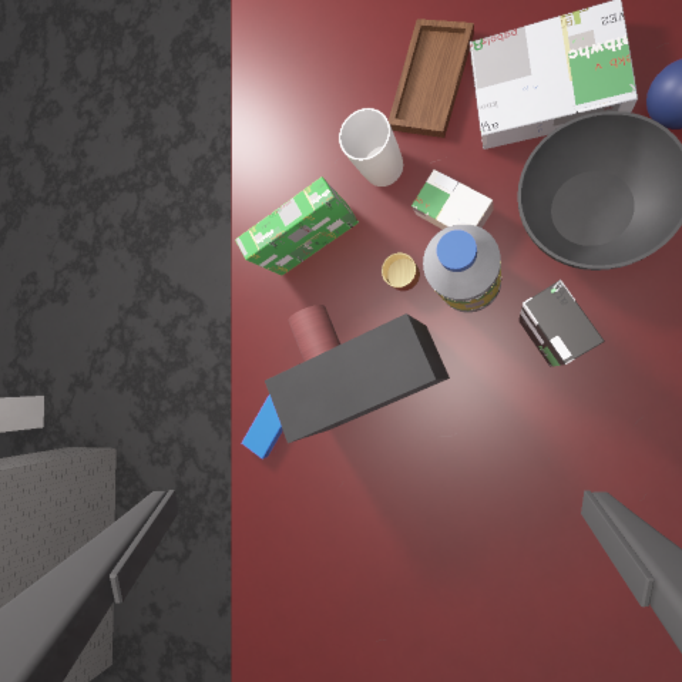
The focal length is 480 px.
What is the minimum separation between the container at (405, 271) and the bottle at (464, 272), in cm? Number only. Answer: 1.9
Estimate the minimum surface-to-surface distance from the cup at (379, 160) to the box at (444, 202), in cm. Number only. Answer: 3.8
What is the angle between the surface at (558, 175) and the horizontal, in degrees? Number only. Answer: 39
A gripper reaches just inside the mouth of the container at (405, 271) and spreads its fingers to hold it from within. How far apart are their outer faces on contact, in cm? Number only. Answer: 3.3
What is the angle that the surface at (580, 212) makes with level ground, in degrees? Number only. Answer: 0
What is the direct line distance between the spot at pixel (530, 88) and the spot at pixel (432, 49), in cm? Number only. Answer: 12.6
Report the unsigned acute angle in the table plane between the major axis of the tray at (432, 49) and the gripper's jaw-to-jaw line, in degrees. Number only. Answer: 73
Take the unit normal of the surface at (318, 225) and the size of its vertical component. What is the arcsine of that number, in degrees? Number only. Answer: 0
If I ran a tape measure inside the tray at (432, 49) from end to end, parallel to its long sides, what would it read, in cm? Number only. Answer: 10.3
